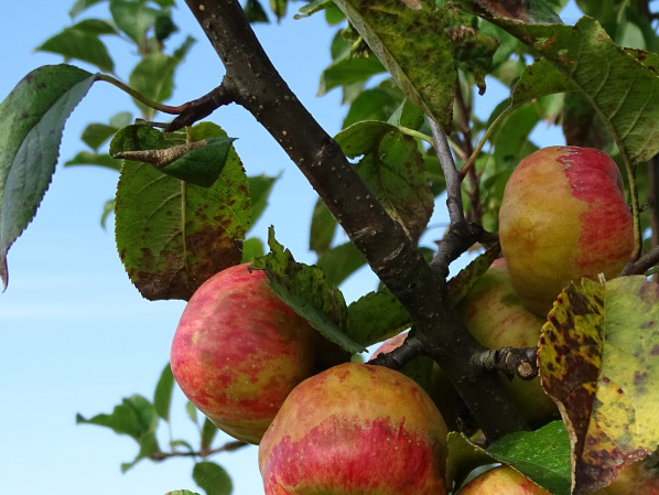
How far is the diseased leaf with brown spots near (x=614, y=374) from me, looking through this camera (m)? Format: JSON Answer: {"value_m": 0.497}
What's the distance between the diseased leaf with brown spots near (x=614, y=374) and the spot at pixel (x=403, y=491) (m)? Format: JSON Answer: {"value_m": 0.096}
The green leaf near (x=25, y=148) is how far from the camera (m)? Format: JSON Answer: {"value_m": 0.510}
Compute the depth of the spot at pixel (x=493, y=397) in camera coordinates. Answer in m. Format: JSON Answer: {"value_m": 0.567}
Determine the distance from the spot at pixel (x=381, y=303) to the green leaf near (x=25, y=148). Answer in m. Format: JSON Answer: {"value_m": 0.147}
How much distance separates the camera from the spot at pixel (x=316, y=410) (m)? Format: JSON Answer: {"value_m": 0.534}
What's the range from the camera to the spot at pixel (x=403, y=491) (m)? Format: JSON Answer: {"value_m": 0.536}
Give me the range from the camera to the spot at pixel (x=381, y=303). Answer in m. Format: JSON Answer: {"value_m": 0.571}
